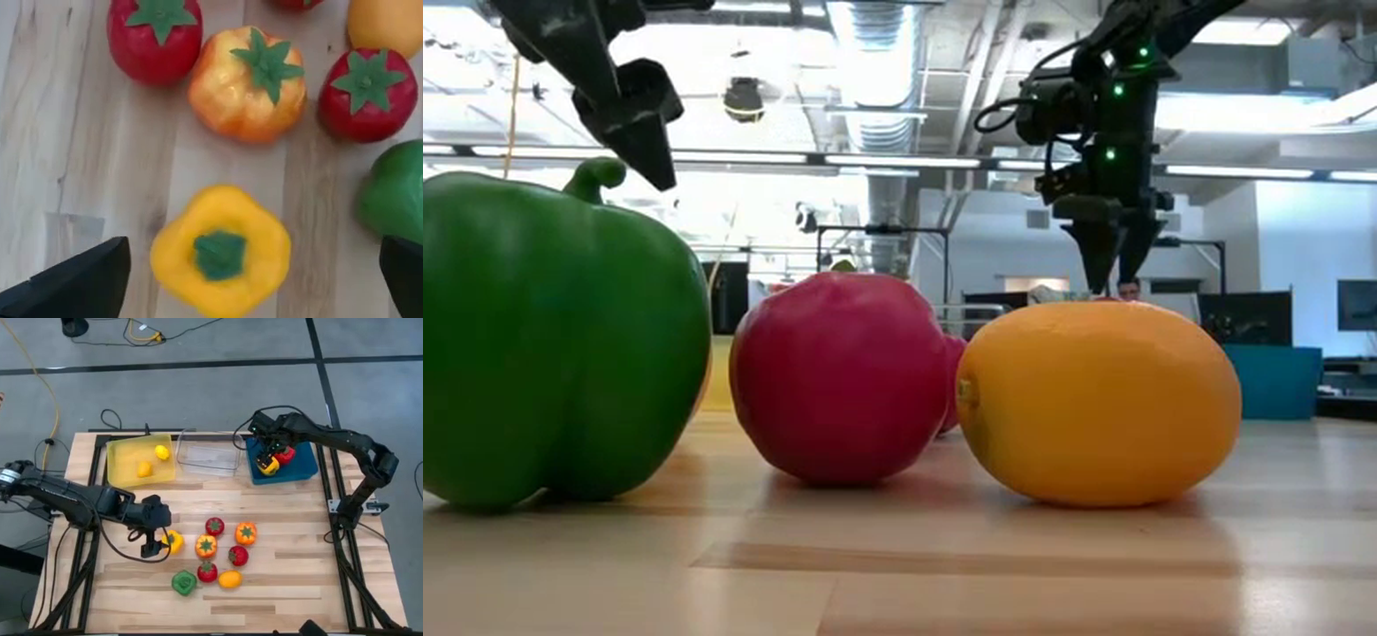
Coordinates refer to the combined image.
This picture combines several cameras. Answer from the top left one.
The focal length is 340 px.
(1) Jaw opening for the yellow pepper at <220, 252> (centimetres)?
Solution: It's about 6.7 cm across.
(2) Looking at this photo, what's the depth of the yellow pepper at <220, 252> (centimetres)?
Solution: Maybe 17.7 cm.
